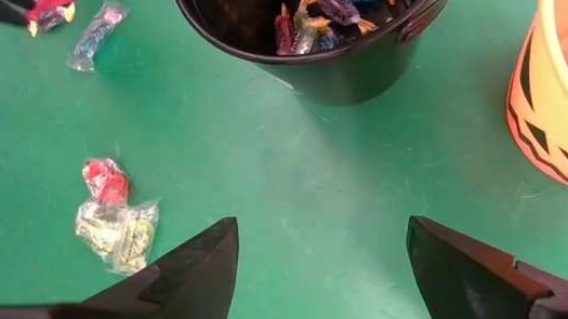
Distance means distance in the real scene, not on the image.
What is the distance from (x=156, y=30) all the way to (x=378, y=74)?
230 millimetres

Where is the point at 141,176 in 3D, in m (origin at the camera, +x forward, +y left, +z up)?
(0.310, 0.125, -0.015)

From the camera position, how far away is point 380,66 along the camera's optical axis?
18.7 centimetres

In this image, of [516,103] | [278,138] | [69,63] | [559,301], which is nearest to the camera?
[559,301]

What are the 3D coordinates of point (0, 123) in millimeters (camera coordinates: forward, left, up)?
(379, 299, 37)

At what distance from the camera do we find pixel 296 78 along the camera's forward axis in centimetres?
18.4

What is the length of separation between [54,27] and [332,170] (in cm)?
33.6

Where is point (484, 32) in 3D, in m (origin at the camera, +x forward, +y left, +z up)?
(0.242, -0.140, 0.089)

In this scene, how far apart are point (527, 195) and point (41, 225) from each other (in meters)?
0.41

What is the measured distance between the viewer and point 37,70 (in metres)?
0.38

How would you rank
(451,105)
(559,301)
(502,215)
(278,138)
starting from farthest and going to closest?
1. (278,138)
2. (451,105)
3. (502,215)
4. (559,301)

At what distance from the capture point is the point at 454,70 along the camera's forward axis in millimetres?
244

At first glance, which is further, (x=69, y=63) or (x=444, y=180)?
(x=69, y=63)

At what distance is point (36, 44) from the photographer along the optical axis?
1.256ft

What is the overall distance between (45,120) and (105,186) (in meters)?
0.12

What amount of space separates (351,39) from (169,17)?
0.581 ft

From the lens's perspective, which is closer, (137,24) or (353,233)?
(353,233)

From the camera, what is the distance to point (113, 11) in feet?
1.16

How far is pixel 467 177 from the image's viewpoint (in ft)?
0.75

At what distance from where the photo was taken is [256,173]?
0.907 ft

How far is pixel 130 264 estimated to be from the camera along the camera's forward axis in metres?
0.29

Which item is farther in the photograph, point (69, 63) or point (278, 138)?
point (69, 63)

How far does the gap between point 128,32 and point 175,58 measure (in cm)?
6.5
